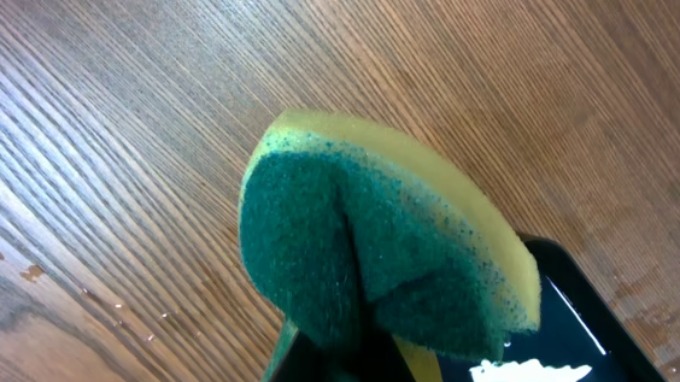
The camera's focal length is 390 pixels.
For this photo, is point [197, 30] or point [234, 338] closer to the camera? point [197, 30]
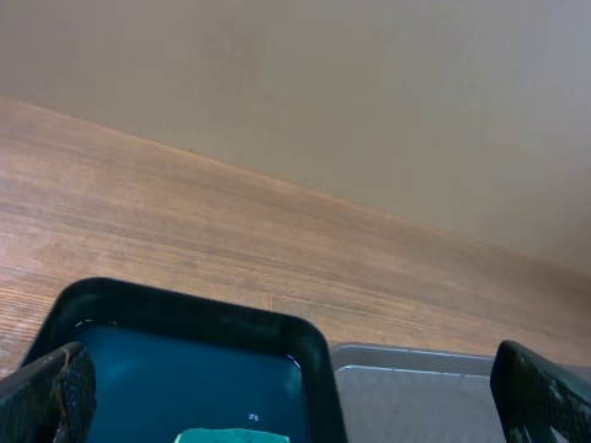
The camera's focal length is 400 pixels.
For this photo, is point [140, 85] or point [278, 380] closer to the camera? point [278, 380]
